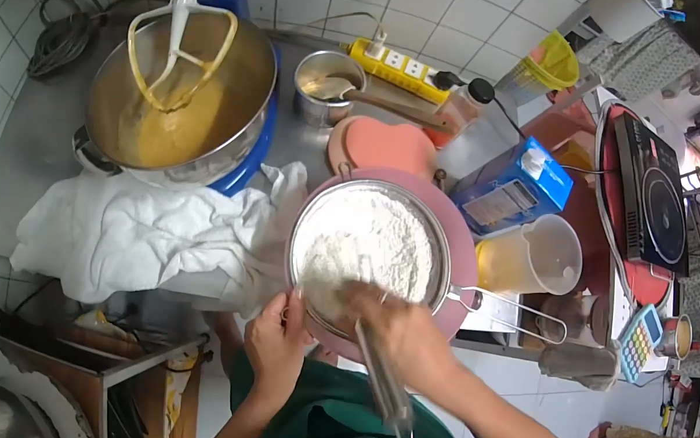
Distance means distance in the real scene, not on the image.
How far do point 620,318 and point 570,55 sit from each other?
1338mm

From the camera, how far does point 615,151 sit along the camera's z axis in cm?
64.3

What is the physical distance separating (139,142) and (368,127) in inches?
13.23

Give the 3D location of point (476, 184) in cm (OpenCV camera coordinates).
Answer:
(18.5, -5.4, 50.2)

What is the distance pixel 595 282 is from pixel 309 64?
0.90m

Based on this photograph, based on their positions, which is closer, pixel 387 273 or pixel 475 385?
pixel 475 385

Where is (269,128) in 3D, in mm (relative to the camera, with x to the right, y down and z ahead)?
(-129, -149, 556)

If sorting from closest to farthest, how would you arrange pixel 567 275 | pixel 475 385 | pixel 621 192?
pixel 475 385
pixel 567 275
pixel 621 192

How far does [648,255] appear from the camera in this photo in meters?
0.54

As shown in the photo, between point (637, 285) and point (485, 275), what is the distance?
16.44 inches

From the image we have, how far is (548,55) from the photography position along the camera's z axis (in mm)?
1395

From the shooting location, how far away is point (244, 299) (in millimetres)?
475

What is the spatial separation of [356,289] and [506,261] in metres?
0.32

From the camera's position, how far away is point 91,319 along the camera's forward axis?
2.523 feet

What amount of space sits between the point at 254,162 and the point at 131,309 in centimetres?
87.4

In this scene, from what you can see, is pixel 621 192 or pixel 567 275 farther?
pixel 621 192

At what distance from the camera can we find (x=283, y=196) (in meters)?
0.49

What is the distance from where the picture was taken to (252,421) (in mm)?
311

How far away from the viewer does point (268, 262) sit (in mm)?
480

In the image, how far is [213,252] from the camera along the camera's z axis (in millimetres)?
460

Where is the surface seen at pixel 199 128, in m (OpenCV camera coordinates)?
(-0.205, -0.129, 0.450)

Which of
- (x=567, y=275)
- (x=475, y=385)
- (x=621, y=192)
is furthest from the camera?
(x=621, y=192)

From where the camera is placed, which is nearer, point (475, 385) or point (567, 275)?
point (475, 385)
